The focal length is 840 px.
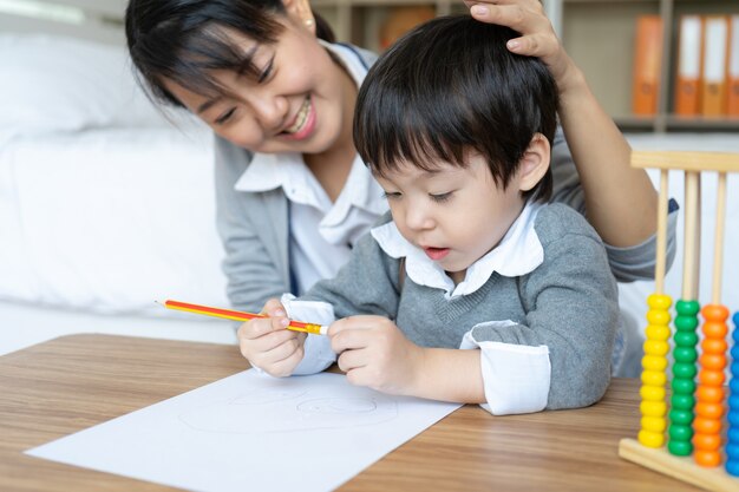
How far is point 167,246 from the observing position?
139 cm

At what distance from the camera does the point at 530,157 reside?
2.44ft

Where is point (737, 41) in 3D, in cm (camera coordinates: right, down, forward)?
(117, -65, 269)

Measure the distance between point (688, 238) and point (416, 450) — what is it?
0.22 m

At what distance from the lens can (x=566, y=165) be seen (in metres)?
0.95

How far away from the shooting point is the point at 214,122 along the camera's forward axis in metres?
1.04

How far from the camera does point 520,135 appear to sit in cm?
72

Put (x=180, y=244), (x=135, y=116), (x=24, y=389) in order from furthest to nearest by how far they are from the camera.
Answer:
(x=135, y=116) > (x=180, y=244) > (x=24, y=389)

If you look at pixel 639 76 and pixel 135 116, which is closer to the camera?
pixel 135 116

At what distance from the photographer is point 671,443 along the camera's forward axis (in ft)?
1.71

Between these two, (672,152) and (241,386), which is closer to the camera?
(672,152)

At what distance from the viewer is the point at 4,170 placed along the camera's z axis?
1443 millimetres

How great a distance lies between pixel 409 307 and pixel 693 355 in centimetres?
32

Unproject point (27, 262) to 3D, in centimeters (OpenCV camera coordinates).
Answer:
(-58, 3, 142)

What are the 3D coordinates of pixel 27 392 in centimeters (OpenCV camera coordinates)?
(-28, 12, 69)

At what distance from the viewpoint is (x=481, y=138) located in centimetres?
70

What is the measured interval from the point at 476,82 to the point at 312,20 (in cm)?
49

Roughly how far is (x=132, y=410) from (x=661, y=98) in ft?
8.52

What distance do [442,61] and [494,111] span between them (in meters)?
0.06

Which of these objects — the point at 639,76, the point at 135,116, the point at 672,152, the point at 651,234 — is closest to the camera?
the point at 672,152

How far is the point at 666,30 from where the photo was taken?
112 inches

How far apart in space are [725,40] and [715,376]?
2505 mm
